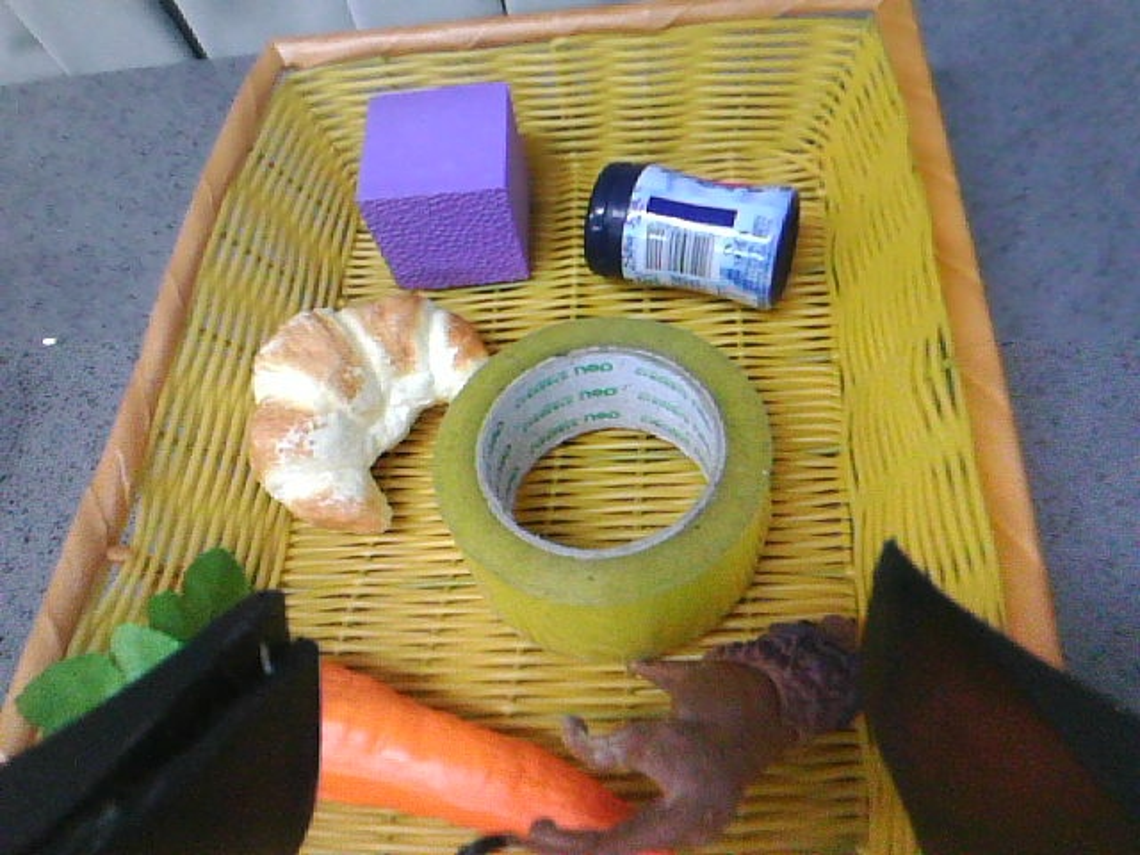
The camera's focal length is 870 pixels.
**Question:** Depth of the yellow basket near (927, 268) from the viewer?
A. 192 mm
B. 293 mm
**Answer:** B

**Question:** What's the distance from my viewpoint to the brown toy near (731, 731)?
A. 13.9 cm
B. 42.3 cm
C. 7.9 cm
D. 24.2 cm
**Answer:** D

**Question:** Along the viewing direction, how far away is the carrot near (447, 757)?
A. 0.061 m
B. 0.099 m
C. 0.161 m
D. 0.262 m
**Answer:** D

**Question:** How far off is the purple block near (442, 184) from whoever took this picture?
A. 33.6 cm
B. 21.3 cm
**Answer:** A

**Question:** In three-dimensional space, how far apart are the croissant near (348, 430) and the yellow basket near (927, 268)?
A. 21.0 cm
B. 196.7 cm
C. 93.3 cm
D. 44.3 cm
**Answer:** A

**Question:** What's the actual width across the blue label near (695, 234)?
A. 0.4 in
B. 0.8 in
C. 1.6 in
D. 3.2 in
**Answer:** C

